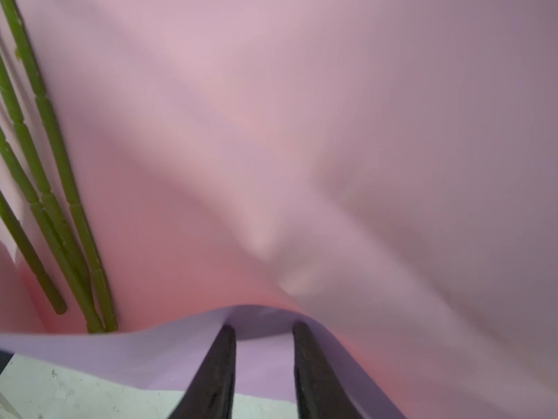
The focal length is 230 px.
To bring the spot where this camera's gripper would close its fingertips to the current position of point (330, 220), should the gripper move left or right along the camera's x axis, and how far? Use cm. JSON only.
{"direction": "right", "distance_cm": 2.6}

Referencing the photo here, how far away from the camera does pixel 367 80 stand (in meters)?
0.069

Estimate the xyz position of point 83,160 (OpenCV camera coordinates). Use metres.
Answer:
(-0.098, -0.023, 0.110)

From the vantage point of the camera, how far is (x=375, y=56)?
0.067 meters

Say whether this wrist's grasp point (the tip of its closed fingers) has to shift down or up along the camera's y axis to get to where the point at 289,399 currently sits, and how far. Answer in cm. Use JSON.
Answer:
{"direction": "down", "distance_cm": 3.5}

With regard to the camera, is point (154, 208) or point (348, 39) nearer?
point (348, 39)

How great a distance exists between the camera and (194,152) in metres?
0.090

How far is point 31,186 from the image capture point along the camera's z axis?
12.3 cm

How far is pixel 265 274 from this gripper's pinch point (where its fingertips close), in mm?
24

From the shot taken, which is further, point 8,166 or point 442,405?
point 8,166

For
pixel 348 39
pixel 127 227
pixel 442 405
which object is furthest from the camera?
pixel 127 227

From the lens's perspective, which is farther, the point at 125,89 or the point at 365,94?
the point at 125,89

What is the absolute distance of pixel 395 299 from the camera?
3.29 inches

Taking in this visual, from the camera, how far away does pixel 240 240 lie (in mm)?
95

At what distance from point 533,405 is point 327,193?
0.288 feet

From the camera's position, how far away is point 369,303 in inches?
3.42

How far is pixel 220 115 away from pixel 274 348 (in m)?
0.092

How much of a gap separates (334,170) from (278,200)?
22 mm

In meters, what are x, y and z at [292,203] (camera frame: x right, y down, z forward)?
(0.004, -0.002, 0.085)

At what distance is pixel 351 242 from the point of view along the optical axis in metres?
0.083

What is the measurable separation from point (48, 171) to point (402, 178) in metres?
0.171

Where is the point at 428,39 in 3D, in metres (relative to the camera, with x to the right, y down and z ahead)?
(0.038, -0.041, 0.063)

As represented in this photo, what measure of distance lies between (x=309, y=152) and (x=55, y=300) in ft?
0.622

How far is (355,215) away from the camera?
0.262 ft

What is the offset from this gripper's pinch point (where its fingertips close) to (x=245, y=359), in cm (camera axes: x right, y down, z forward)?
(-0.8, 1.6, 1.3)

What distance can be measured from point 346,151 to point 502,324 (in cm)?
6.7

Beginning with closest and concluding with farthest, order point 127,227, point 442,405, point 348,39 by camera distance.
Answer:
point 348,39 < point 442,405 < point 127,227
